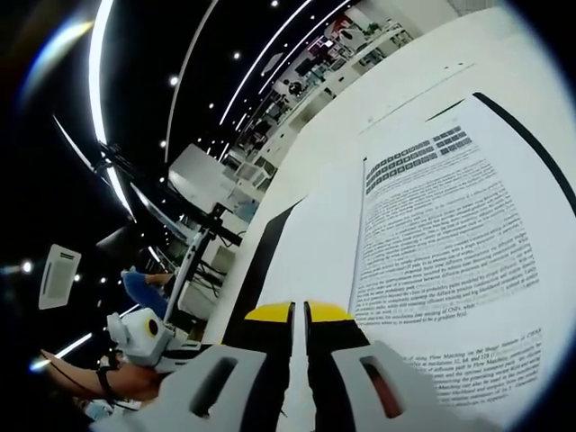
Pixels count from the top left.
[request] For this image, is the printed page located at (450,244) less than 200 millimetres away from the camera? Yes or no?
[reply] Yes.
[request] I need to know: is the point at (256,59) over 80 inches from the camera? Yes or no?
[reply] Yes.
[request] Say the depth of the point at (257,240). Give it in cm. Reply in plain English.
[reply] Seen from the camera, the point at (257,240) lies at a depth of 45.7 centimetres.
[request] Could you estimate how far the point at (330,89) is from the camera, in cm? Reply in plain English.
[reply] The distance between the lens and the point at (330,89) is 178.4 centimetres.
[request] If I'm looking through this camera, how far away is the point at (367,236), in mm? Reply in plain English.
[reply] In camera coordinates, the point at (367,236) has a depth of 164 millimetres.
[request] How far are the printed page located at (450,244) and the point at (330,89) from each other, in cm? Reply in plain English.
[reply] The vector from the printed page located at (450,244) to the point at (330,89) has a length of 229.3 centimetres.
